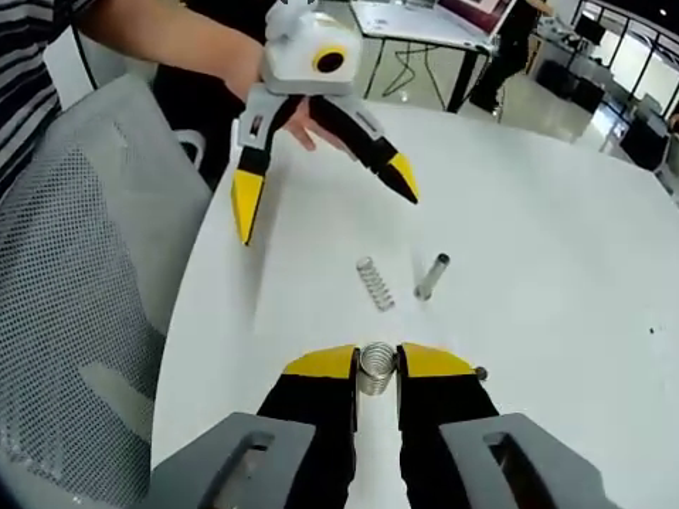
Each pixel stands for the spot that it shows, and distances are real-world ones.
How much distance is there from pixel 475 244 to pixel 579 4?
5962mm

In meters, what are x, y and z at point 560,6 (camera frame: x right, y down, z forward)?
(3.647, -4.048, 2.634)

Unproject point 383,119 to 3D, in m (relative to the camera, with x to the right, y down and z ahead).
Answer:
(0.073, -0.229, 0.473)

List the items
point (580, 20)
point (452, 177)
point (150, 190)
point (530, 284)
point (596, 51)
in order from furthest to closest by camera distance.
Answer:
1. point (596, 51)
2. point (580, 20)
3. point (452, 177)
4. point (530, 284)
5. point (150, 190)

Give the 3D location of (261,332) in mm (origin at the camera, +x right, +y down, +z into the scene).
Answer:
(-66, 67, 243)

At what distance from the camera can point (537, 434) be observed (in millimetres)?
46

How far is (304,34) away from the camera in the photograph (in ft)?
0.571

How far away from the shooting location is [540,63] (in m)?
3.191

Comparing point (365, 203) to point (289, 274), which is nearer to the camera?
point (289, 274)

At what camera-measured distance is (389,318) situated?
0.855 ft

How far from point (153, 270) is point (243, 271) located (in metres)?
0.094

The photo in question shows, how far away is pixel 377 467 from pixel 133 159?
0.330m

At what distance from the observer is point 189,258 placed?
30.3 centimetres

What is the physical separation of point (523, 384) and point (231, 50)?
41.7 cm

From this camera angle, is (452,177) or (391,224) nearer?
(391,224)

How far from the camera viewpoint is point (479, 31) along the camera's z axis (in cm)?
42.2

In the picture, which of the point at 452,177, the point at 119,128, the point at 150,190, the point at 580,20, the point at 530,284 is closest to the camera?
the point at 119,128

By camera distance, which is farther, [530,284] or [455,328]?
[530,284]

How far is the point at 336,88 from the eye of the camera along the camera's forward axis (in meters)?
0.233

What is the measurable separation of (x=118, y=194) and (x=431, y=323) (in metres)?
0.306

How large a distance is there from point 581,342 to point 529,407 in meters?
0.112

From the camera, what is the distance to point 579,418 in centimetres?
19.3

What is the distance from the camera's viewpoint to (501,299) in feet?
0.910
